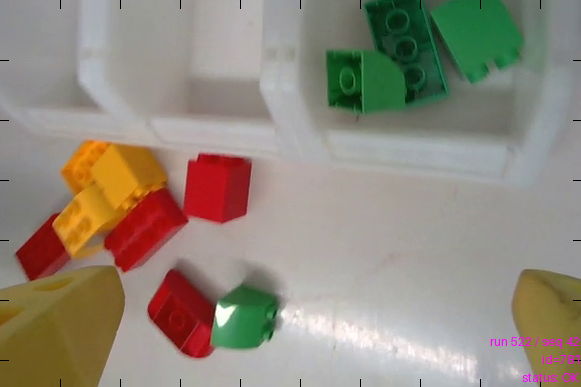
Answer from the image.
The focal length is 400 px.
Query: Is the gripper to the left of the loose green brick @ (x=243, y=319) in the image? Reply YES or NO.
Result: NO
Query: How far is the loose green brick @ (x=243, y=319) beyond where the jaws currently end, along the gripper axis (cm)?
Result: Roughly 11.2 cm.
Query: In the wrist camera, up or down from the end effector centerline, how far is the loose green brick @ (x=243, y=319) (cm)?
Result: That's 14.8 cm down, gripper frame.
